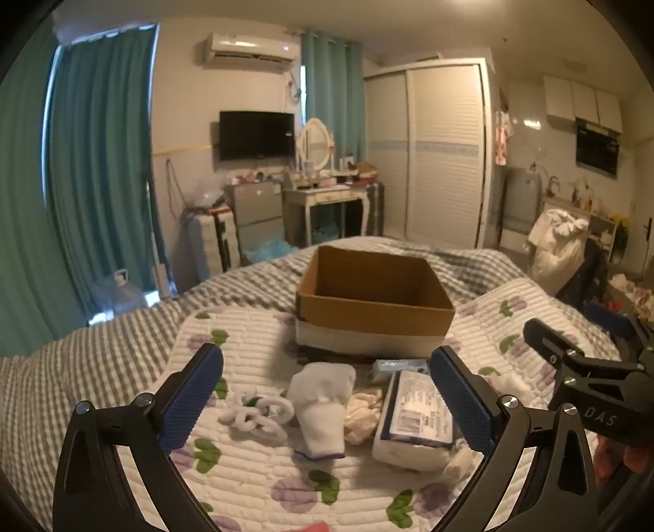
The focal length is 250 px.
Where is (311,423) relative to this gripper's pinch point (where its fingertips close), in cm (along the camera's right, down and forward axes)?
(-1.3, 11.6, 9.6)

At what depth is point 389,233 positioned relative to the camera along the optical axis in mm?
2791

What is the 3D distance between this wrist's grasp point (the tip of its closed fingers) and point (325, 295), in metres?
0.376

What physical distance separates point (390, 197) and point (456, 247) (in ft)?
3.012

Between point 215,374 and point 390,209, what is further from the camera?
point 390,209

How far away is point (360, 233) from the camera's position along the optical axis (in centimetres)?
255.2

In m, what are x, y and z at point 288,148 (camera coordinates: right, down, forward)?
(-0.328, -1.163, 2.094)

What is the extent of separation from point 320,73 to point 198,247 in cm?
207.0

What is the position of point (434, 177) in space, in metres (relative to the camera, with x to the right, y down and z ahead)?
(1.068, -0.940, 2.143)

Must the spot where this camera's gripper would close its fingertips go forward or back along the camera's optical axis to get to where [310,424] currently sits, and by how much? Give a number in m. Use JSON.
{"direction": "forward", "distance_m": 0.094}

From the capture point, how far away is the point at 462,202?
2013 millimetres

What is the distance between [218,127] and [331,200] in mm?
1173

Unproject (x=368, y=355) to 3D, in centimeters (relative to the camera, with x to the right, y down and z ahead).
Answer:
(6.3, 11.3, 34.2)

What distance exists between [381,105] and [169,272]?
2719 millimetres

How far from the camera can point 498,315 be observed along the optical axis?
41.2cm

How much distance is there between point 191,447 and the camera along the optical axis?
199mm

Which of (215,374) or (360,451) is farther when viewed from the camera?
(360,451)

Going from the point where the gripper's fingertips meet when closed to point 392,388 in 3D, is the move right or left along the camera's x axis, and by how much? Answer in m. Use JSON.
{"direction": "right", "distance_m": 0.078}

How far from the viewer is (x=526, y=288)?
0.427m

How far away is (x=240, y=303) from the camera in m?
0.459

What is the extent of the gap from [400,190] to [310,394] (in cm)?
263.1

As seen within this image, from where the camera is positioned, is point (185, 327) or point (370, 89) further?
point (370, 89)

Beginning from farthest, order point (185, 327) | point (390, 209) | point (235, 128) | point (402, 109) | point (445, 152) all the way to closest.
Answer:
1. point (390, 209)
2. point (402, 109)
3. point (445, 152)
4. point (235, 128)
5. point (185, 327)

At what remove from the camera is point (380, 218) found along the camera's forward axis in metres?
2.611

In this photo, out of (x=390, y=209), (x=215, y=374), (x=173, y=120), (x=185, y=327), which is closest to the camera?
(x=215, y=374)

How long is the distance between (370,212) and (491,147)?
54.79 inches

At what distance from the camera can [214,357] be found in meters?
0.099
